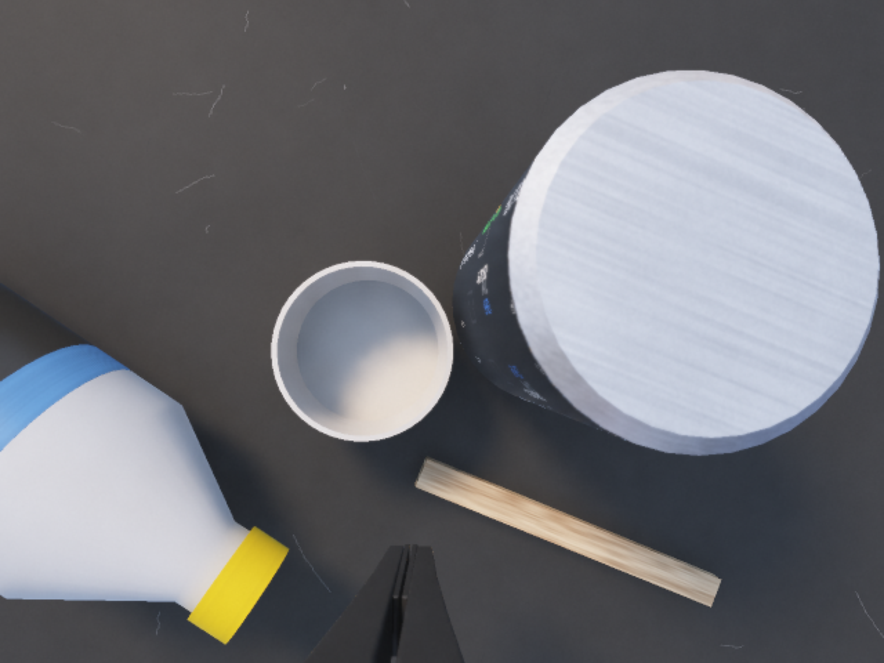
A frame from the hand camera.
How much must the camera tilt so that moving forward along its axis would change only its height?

5 deg.

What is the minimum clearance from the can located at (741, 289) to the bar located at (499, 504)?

3 centimeters.

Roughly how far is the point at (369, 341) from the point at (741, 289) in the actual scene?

13 centimeters.

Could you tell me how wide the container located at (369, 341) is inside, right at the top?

5 centimeters.

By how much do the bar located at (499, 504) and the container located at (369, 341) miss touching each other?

2 centimeters.

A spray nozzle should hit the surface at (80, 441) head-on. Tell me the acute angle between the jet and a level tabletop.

53 deg.

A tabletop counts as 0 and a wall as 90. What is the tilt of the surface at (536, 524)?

0 deg.

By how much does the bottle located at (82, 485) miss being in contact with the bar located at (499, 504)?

5 centimeters.

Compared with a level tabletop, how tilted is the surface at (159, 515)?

43 deg.

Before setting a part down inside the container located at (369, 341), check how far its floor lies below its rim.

3 centimeters.

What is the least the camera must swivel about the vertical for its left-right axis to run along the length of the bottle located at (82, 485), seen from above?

35 deg.

